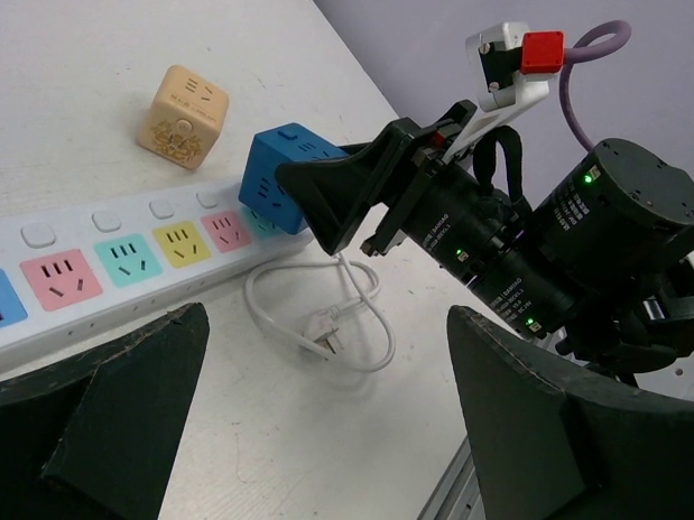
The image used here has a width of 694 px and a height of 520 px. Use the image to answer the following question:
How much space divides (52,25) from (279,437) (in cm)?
40.5

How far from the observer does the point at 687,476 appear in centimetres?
5.0

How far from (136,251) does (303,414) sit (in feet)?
0.578

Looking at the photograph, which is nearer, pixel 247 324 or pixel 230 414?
pixel 230 414

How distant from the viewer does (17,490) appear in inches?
2.57

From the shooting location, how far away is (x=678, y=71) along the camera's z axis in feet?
1.899

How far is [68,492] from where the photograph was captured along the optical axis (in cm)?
7.6

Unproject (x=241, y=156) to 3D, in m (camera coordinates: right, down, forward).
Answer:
(-0.109, -0.107, 0.455)

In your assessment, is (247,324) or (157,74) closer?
(247,324)

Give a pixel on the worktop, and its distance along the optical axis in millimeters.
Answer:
(103, 37), 417 millimeters

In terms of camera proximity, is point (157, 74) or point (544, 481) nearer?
point (544, 481)

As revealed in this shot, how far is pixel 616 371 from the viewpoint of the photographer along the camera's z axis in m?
0.272

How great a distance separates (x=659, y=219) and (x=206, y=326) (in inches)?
7.76

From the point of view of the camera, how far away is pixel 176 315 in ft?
0.424

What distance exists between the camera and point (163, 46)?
1.522ft

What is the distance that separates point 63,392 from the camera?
75 mm

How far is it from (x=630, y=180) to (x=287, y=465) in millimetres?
281

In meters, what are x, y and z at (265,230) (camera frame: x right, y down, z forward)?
(-0.071, -0.025, 0.380)
